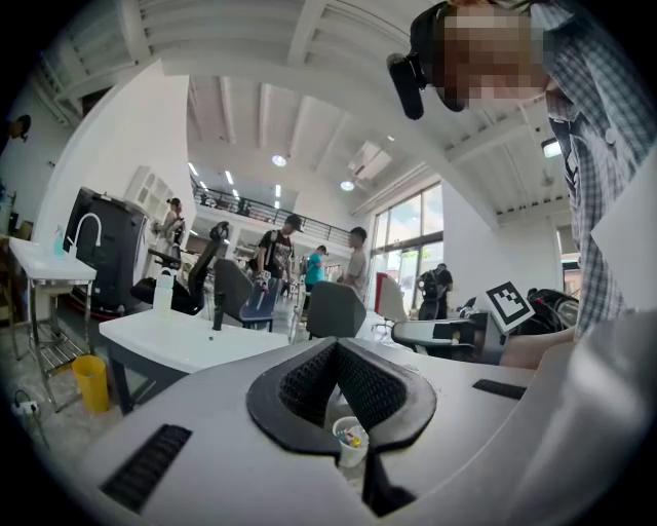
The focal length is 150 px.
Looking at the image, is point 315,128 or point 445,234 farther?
point 315,128

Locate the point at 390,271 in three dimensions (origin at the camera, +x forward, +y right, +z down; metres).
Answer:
(5.389, 2.092, 0.312)

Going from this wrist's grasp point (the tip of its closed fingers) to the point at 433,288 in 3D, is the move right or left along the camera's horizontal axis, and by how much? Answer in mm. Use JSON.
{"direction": "right", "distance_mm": 1476}

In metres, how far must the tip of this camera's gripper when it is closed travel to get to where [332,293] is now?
0.951

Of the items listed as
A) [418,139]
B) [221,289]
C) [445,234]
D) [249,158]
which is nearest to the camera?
[221,289]

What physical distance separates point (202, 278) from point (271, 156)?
21.784 ft

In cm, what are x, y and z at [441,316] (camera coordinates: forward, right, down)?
(196.0, 162.0, 79.9)

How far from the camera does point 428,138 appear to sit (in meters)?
1.269

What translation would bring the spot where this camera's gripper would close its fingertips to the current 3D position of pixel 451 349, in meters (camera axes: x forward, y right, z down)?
(0.039, 0.138, 0.054)

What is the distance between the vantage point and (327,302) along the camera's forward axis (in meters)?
1.056

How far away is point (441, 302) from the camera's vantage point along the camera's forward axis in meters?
1.988

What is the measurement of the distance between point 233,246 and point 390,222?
611.1 cm

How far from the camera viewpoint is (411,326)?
0.193 m

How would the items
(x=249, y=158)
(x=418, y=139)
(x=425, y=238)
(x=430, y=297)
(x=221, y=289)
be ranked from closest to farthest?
1. (x=221, y=289)
2. (x=418, y=139)
3. (x=430, y=297)
4. (x=425, y=238)
5. (x=249, y=158)

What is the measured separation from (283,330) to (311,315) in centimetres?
194.0

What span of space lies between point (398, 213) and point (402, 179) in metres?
1.330

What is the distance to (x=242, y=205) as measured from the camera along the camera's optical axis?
571.4cm

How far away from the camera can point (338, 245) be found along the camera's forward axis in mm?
6748

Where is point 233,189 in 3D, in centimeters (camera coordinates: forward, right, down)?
(560.0, -418.9, -312.4)

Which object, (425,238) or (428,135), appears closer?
(428,135)

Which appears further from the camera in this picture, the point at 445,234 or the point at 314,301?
the point at 445,234

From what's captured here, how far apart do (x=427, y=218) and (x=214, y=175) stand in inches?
327.43

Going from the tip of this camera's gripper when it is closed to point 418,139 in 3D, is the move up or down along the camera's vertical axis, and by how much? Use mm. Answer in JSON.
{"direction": "up", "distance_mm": 1338}

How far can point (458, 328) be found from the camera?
6.00 inches

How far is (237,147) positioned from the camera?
5.052 meters

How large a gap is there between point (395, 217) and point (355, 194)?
7.752ft

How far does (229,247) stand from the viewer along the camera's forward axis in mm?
5107
